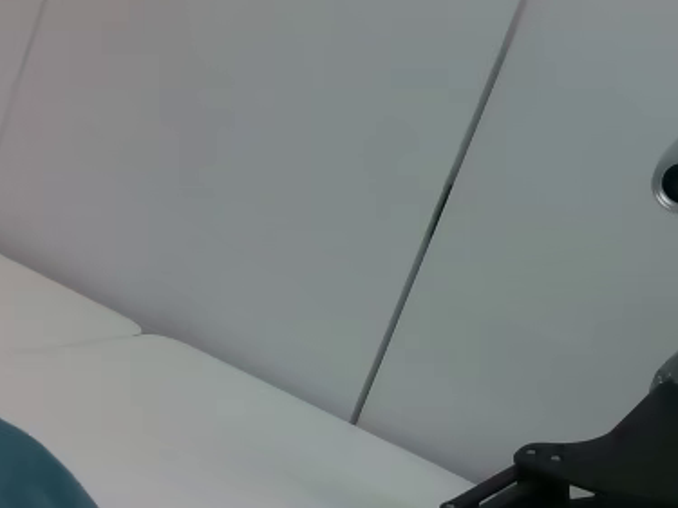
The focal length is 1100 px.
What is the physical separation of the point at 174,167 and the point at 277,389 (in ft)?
0.681

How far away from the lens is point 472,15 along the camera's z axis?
853 mm

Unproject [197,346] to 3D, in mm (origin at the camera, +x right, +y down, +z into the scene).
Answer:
(-119, 78, 934)

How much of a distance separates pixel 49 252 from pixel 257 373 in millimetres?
219

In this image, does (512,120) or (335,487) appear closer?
(335,487)

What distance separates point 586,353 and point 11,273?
0.473 m

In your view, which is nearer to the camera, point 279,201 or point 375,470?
point 375,470

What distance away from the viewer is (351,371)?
2.941 ft

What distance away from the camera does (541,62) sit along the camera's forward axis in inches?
33.02

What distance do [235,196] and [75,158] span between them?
0.153 m

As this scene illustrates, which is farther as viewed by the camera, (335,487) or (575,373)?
(575,373)

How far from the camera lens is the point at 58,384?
0.724m

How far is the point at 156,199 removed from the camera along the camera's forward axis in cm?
94.5

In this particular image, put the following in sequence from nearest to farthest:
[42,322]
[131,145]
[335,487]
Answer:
[335,487], [42,322], [131,145]

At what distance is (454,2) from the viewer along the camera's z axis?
33.75 inches

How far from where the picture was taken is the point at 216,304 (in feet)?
3.056

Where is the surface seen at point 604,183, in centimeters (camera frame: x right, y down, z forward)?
(20.0, -5.3, 82.8)

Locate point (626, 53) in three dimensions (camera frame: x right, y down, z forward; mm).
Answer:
(213, -149, 819)

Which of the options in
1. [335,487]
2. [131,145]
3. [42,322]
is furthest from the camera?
[131,145]

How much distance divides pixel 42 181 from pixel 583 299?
1.564 ft

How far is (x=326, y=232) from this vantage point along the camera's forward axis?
0.899 m

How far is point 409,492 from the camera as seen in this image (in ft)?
2.532

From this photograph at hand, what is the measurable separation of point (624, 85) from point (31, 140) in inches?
19.91
